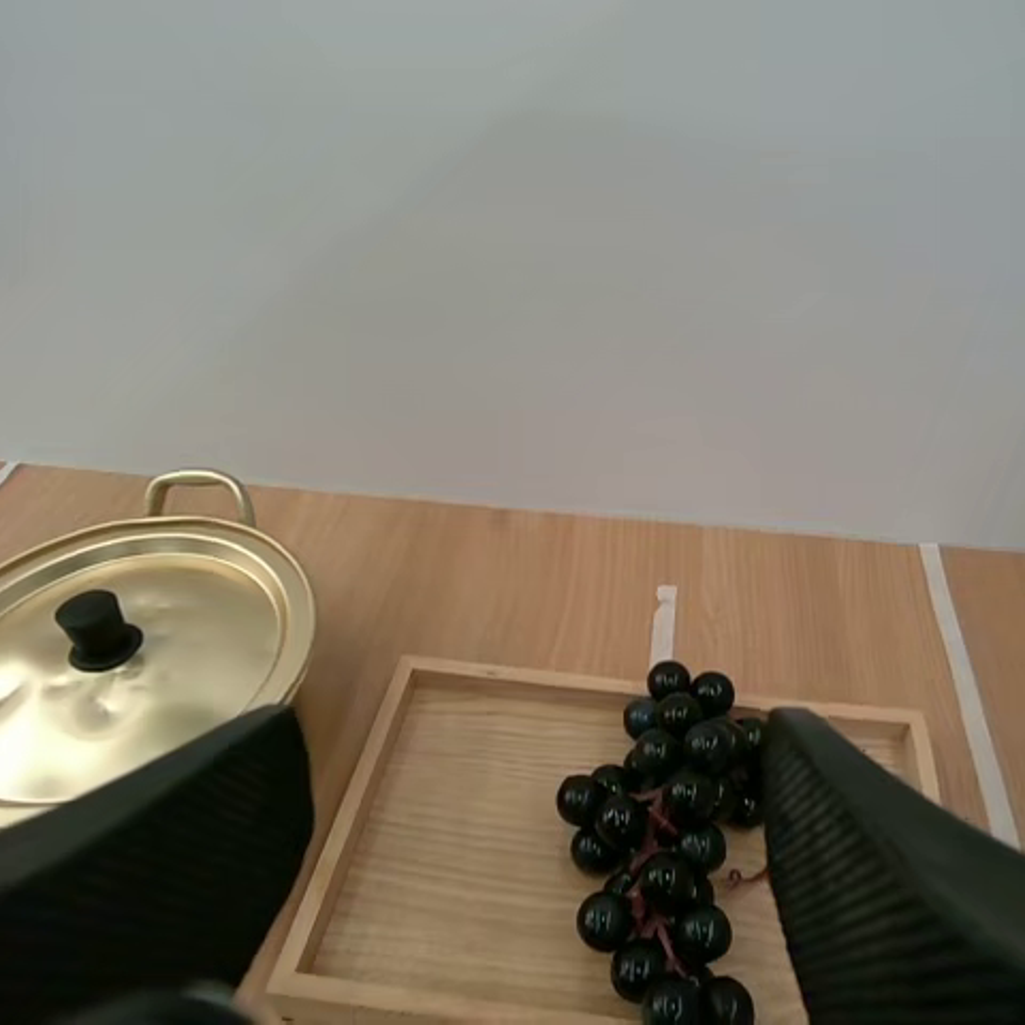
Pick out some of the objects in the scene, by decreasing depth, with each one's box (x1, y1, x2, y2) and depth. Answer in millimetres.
1. wooden tray: [269, 658, 937, 1025]; 345 mm
2. black grape bunch: [557, 660, 764, 1025]; 335 mm

